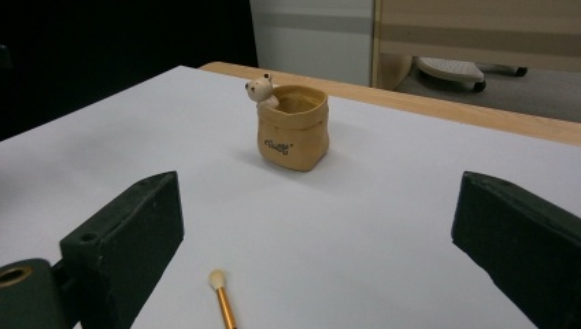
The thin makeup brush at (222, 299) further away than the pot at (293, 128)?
Nope.
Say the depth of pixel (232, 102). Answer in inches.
Looks like 20.2 in.
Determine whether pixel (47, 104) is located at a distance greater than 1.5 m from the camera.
Nope.
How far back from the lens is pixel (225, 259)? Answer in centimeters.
25.7 cm, roughly.
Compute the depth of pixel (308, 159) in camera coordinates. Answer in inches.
I'd estimate 13.0 in.
